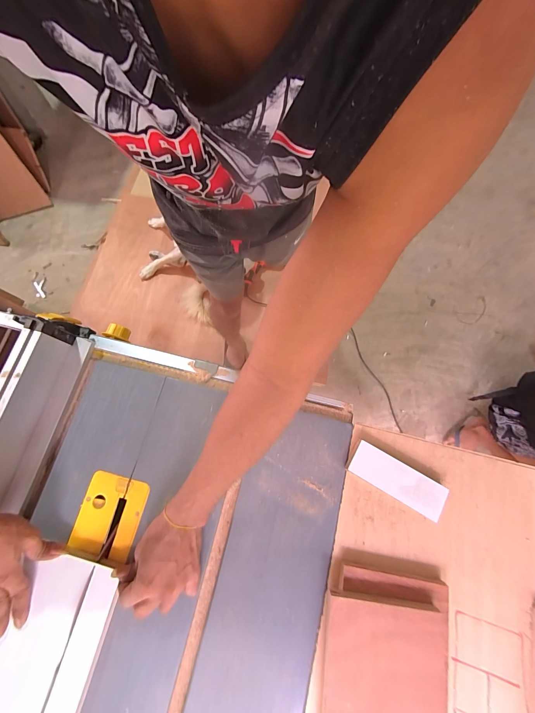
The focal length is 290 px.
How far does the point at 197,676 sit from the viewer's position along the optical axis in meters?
0.380

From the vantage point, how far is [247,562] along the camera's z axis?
41.4 centimetres

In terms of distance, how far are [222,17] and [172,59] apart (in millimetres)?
32

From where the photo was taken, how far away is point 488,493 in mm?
433

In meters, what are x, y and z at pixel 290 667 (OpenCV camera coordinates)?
(0.031, 0.414, 0.380)

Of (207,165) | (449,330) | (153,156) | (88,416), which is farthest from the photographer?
(449,330)

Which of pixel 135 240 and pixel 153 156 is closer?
pixel 153 156

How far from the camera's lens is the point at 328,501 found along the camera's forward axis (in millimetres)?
435

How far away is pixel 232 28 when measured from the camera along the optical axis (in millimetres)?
148

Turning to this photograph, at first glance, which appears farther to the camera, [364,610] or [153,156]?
[364,610]

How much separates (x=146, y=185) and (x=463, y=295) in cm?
173.3

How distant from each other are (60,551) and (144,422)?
20.1cm

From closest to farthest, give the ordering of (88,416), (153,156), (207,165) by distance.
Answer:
(153,156)
(207,165)
(88,416)

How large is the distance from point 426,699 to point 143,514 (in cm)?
42.7

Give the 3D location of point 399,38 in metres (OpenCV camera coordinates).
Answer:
(0.063, -0.152, 0.137)

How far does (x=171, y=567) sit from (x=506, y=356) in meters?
1.594

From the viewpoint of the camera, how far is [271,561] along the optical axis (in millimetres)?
414

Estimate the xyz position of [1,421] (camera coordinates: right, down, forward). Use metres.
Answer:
(-0.373, 0.091, 0.401)

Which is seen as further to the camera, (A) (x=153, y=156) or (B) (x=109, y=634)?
(B) (x=109, y=634)

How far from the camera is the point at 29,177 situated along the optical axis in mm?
1486

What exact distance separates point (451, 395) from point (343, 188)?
137.9cm

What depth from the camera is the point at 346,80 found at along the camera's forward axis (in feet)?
0.495

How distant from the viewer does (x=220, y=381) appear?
19.78 inches
